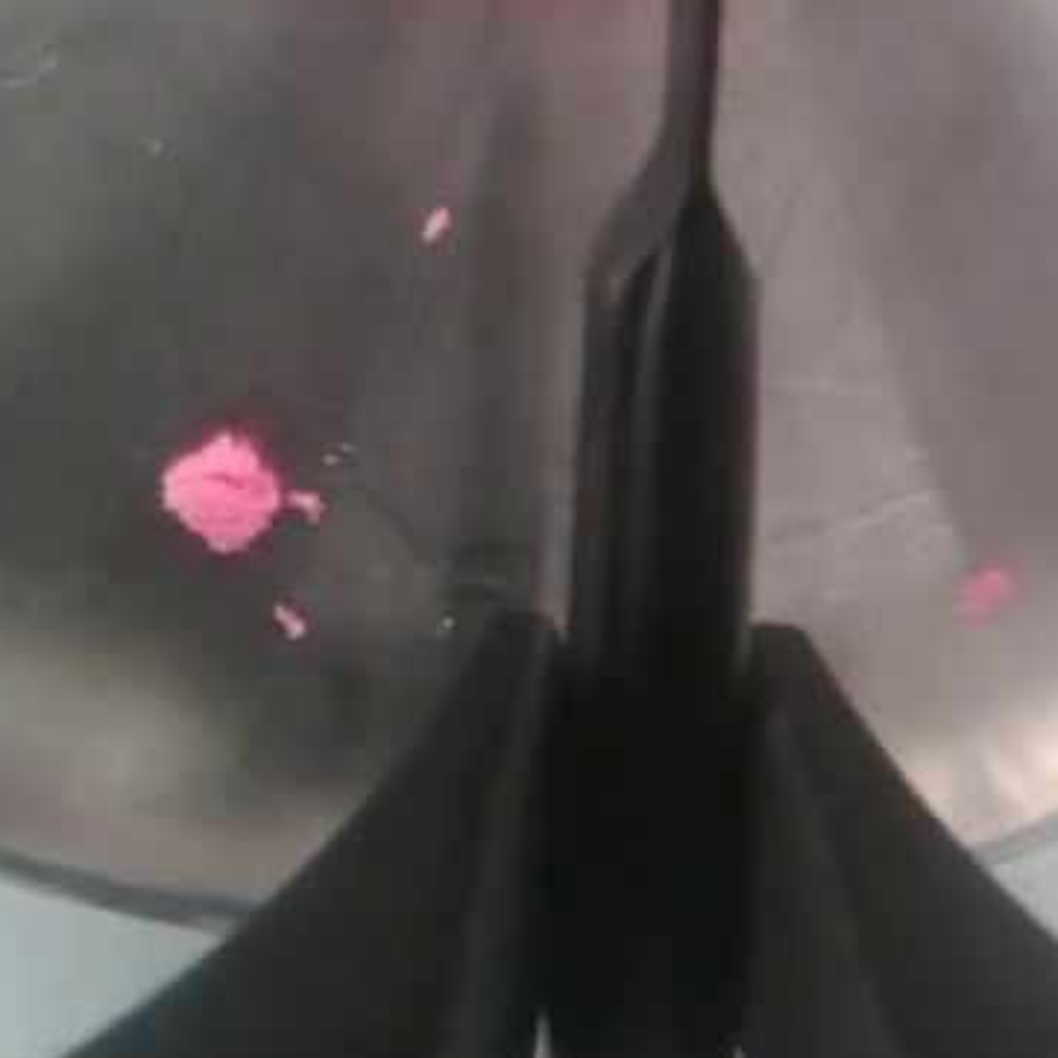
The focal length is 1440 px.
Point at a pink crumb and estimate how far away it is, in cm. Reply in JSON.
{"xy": [218, 487], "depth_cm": 13.5}
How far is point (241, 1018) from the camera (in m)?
0.068
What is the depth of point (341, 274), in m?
0.135
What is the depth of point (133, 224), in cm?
12.9
